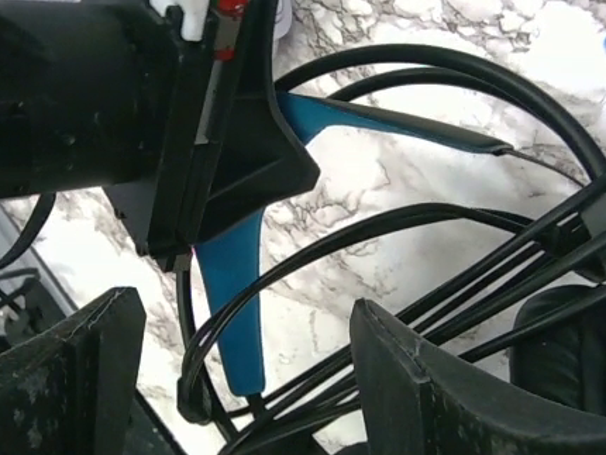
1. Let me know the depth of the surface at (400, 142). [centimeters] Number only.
34
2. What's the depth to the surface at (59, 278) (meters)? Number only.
0.52
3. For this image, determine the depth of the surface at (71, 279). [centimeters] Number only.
51
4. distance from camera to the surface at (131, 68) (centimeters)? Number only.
15
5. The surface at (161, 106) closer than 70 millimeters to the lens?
no
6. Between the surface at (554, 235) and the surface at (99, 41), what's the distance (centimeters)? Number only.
14
